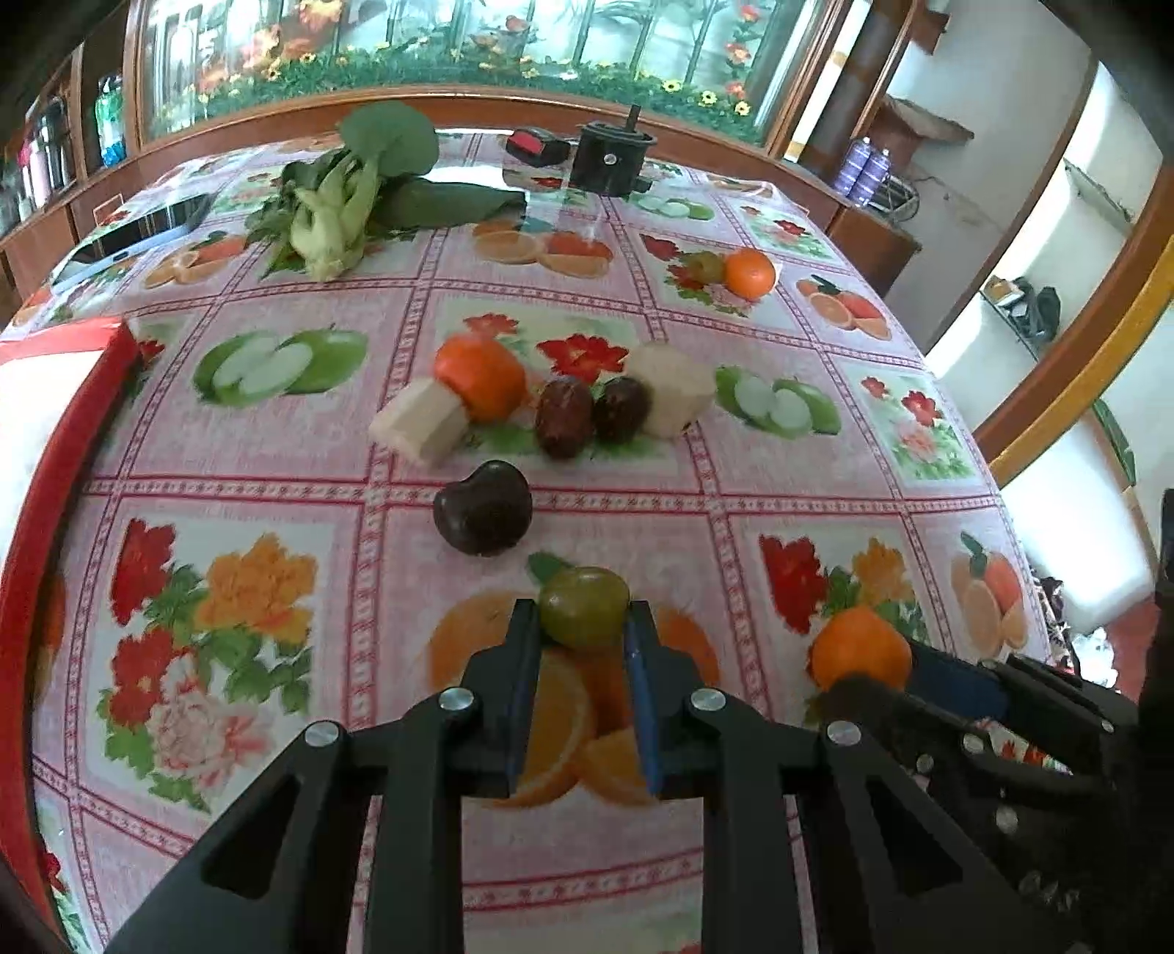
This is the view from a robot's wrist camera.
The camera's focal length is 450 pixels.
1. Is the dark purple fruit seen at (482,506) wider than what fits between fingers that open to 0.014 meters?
Yep
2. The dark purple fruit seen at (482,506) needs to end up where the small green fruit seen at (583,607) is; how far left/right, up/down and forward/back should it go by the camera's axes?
Right 0.028 meters, down 0.026 meters, back 0.008 meters
